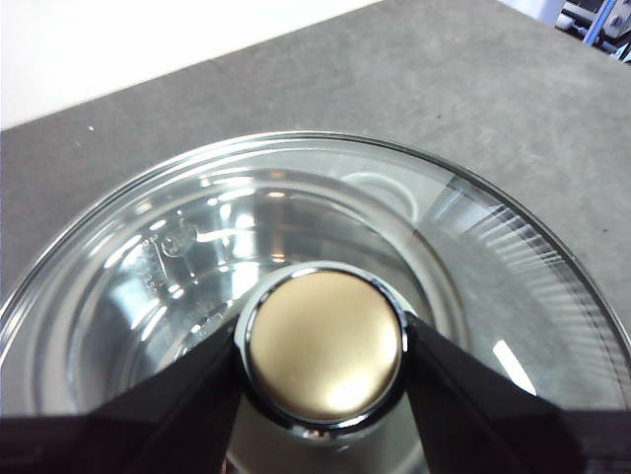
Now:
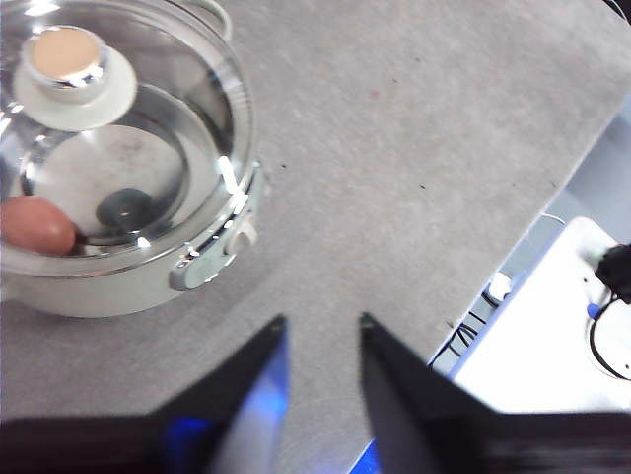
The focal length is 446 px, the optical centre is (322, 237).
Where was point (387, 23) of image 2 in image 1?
[561, 192]
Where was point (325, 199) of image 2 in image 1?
hidden
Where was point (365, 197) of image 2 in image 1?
hidden
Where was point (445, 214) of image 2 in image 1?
out of view
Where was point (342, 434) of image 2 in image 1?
out of view
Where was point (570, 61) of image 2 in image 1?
out of view
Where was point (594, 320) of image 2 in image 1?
out of view
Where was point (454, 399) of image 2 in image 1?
on the gripper
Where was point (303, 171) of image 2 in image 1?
hidden
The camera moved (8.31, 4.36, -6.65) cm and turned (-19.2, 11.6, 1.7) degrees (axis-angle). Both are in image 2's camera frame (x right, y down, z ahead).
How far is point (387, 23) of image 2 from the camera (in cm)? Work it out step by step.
In image 1: (561, 192)
Lens distortion: small
Without the rotation = (561, 192) rotated by (19.2, -11.6, -1.7) degrees = (467, 34)
Shift in x = 467 - 387 = 80 px
Pixels from centre = 467 - 322 = 145 px
Depth = (focal length * move right - pixels from centre * move ahead) / shift = (446 * 8.31 - 145 * (-6.65)) / 80 = (3706.26 - (-964.25)) / 80 = 4670.51 / 80 = 58.4 cm
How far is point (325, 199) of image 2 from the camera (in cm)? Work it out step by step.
In image 1: hidden, so can't triangulate
Depth by eye ~ 48.5 cm
